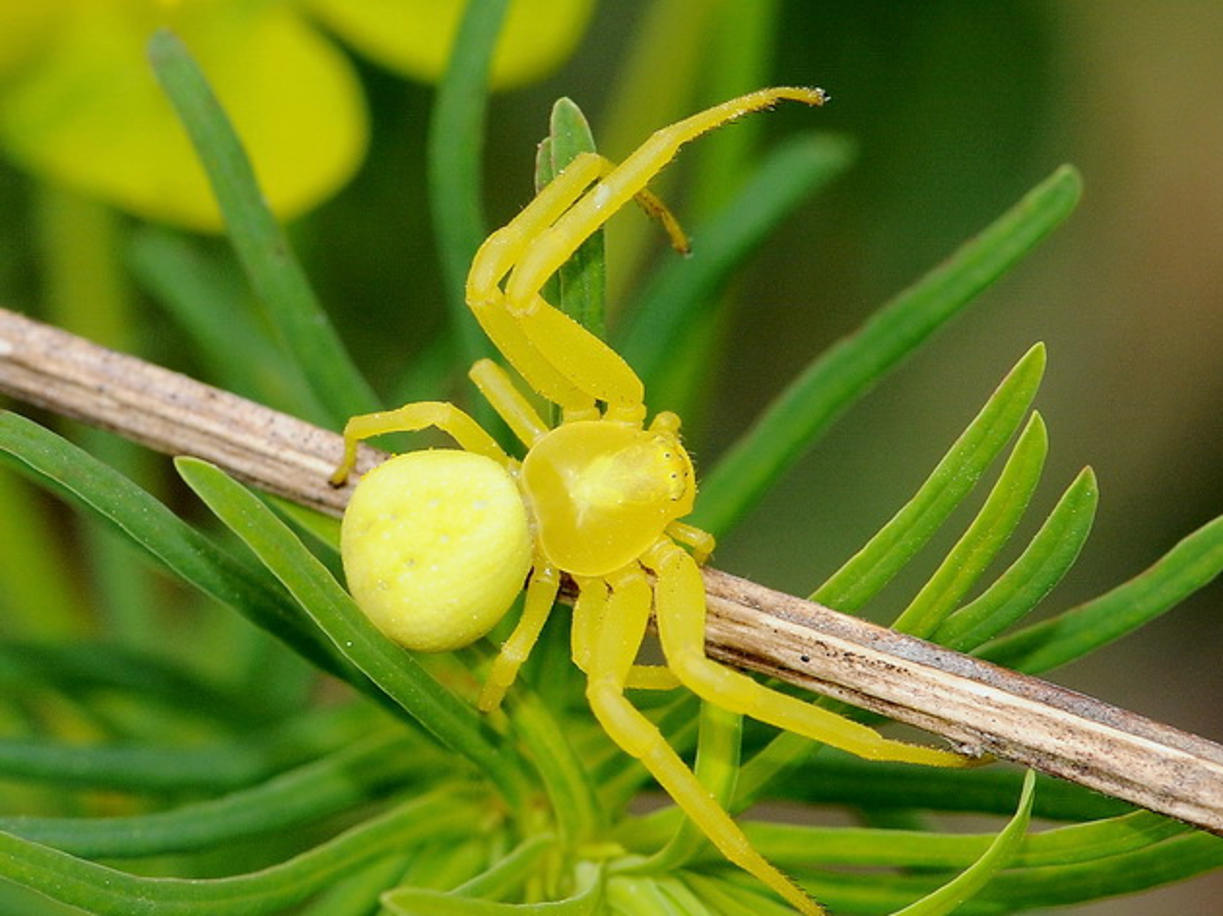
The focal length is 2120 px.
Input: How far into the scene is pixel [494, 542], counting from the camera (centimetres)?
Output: Its depth is about 4.9 cm.
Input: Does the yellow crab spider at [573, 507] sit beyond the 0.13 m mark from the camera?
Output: no
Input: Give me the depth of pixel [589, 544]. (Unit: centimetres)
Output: I'd estimate 5.3 cm.
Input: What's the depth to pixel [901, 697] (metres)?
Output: It's about 0.043 m away.
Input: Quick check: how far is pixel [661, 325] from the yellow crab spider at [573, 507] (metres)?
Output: 0.005 m or so.
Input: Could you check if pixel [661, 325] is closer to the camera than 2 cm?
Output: no
